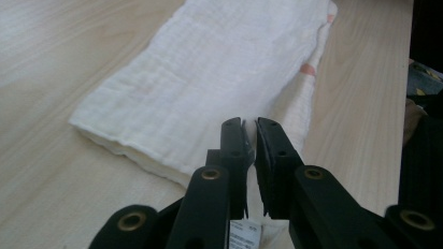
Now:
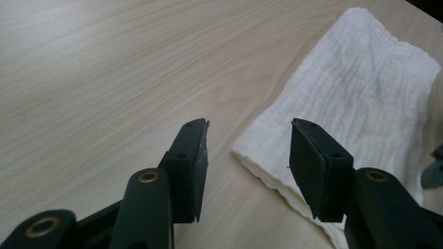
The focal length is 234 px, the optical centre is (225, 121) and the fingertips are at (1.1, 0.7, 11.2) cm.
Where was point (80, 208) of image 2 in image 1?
out of view
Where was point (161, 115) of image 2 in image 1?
[39, 52]
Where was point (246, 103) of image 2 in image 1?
[134, 35]
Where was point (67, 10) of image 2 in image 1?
out of view
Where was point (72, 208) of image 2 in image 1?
out of view
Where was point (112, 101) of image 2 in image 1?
out of view
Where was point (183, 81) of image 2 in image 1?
[65, 21]
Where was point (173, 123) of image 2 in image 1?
[50, 59]
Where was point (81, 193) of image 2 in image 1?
out of view
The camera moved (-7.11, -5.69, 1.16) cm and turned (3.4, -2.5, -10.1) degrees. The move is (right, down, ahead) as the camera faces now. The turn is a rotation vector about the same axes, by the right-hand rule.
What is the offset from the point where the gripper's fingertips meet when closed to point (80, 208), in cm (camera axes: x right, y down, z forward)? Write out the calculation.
In image 1: out of view, so can't triangulate
Depth by eye ≈ 11.9 cm
Right of the camera = (x - centre x) · depth / focal length = (80 - 225) · 11.9 / 234 = -7.4 cm
Down from the camera = (y - centre y) · depth / focal length = (208 - 121) · 11.9 / 234 = 4.4 cm
From the fingertips = (right, down, depth) - fingertips = (-7.4, 4.4, 11.9) - (1.1, 0.7, 11.2) = (-8.5, 3.7, 0.7) cm
Between the fingers? no
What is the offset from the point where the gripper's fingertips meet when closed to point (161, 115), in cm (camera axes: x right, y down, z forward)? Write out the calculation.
In image 1: (39, 52)
Lens distortion: small
With the camera's turn undone = (39, 52) rotated by (-3.4, 2.5, 10.1) degrees = (71, 40)
Disparity in x = 71 - 161 = -90 px
Pixels from centre = 71 - 225 = -154 px
Depth = (focal length · move right - pixels from centre · move ahead) / disparity = (234 · (-7.11) - (-154) · 1.16) / (-90) = (-1663.74 - (-178.64)) / (-90) = -1485.1 / (-90) = 16.5 cm
Right of the camera = (x - centre x) · depth / focal length = (161 - 225) · 16.5 / 234 = -4.5 cm
Down from the camera = (y - centre y) · depth / focal length = (115 - 121) · 16.5 / 234 = -0.4 cm
From the fingertips = (right, down, depth) - fingertips = (-4.5, -0.4, 16.5) - (1.1, 0.7, 11.2) = (-5.6, -1.1, 5.3) cm
Between the fingers? no
